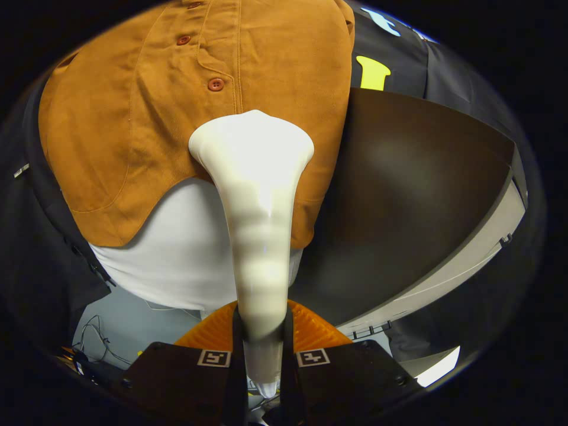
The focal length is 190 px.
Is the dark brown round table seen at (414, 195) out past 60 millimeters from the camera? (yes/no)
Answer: Yes
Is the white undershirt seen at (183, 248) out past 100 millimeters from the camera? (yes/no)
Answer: Yes
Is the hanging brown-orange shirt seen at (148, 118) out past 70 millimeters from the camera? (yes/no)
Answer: Yes
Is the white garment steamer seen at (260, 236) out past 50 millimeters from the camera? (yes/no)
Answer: Yes
